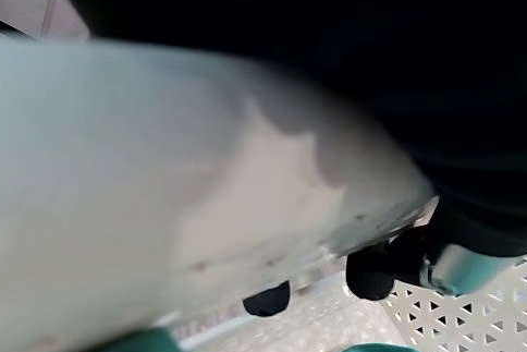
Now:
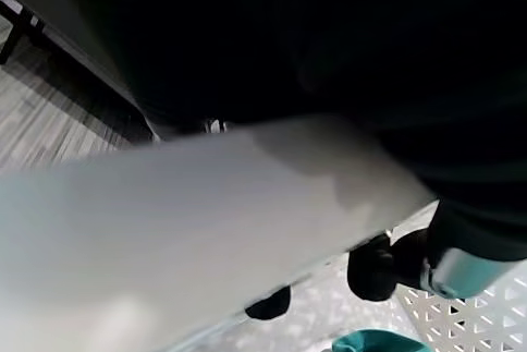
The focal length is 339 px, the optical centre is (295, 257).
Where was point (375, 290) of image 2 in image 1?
on the gripper
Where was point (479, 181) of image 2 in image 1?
on the gripper
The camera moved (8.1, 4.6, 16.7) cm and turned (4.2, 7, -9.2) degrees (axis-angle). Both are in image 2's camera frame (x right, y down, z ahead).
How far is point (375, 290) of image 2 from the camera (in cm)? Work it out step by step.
Same point in image 1: it moves with the camera, so can't triangulate
Estimated depth ≈ 12.0 cm
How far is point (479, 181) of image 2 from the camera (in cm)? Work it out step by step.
Same point in image 1: it moves with the camera, so can't triangulate
Estimated depth ≈ 6.0 cm
